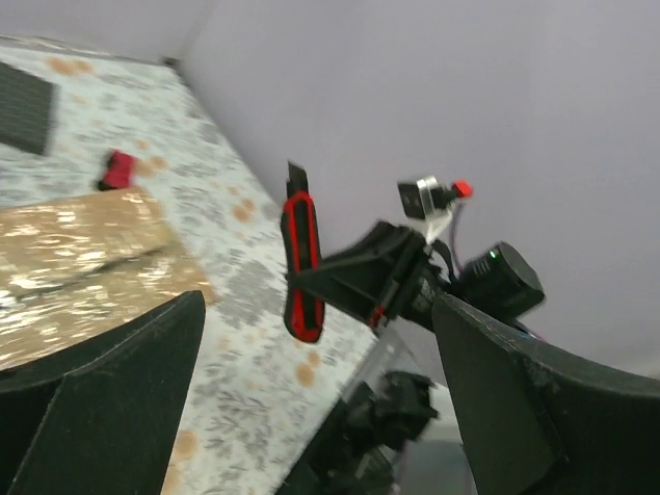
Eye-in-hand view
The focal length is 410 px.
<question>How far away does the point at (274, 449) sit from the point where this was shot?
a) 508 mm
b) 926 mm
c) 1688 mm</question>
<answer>a</answer>
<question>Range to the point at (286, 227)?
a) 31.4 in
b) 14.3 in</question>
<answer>b</answer>
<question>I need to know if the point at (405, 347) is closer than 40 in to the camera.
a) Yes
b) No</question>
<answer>a</answer>
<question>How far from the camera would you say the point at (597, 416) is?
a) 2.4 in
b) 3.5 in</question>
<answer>a</answer>
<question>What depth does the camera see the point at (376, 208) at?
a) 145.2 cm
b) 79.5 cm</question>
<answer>b</answer>
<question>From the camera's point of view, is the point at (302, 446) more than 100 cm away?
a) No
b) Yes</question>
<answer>a</answer>
